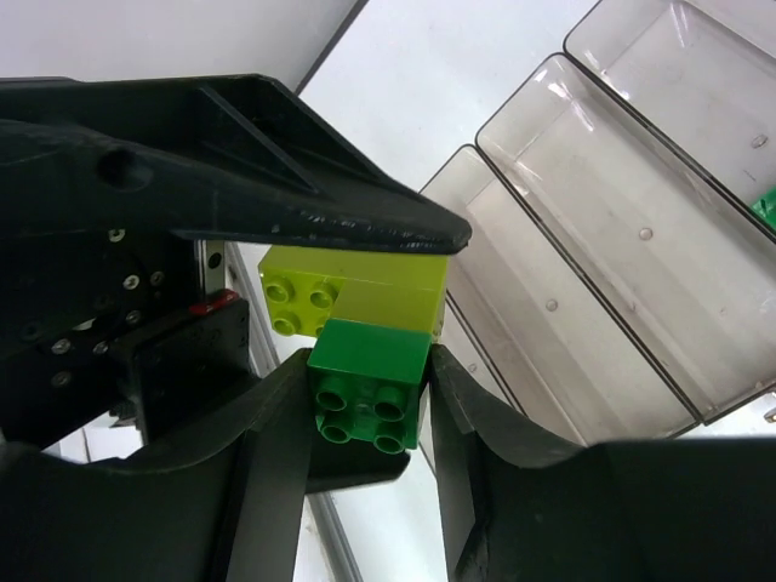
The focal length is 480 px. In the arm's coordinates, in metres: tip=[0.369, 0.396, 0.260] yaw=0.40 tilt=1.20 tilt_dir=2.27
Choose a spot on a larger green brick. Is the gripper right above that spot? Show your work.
Larger green brick: pixel (365, 366)
Going straight down, the gripper lands at: (373, 356)
Offset right in the picture ≈ 0.012 m
Offset up in the picture ≈ -0.005 m
Picture right, in the arm's axes = (cos(yaw), sin(yaw)) = (cos(0.40), sin(0.40)) = (0.921, 0.389)
Picture up, in the arm's axes = (-sin(yaw), cos(yaw)) = (-0.389, 0.921)
Move = offset right × picture right + offset up × picture up = 0.012 × (0.921, 0.389) + (-0.005) × (-0.389, 0.921) = (0.013, 0.000) m
New position = tip + move = (0.369, 0.396) + (0.013, 0.000) = (0.382, 0.396) m
Length of the move = √(0.013² + 0.000²) = 0.013 m
Lined up (within 0.02 m)? 0.013 < 0.02, so yes
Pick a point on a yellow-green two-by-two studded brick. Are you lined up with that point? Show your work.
Yellow-green two-by-two studded brick: pixel (389, 290)
Going straight down, the gripper lands at: (373, 356)
Offset right in the picture ≈ 0.004 m
Offset up in the picture ≈ 0.021 m
Picture right, in the arm's axes = (cos(yaw), sin(yaw)) = (cos(0.40), sin(0.40)) = (0.921, 0.389)
Picture up, in the arm's axes = (-sin(yaw), cos(yaw)) = (-0.389, 0.921)
Move = offset right × picture right + offset up × picture up = 0.004 × (0.921, 0.389) + 0.021 × (-0.389, 0.921) = (-0.004, 0.021) m
New position = tip + move = (0.369, 0.396) + (-0.004, 0.021) = (0.365, 0.417) m
Length of the move = √((-0.004)² + 0.021²) = 0.021 m
Lined up (within 0.02 m)? 0.021 ≥ 0.02, so no
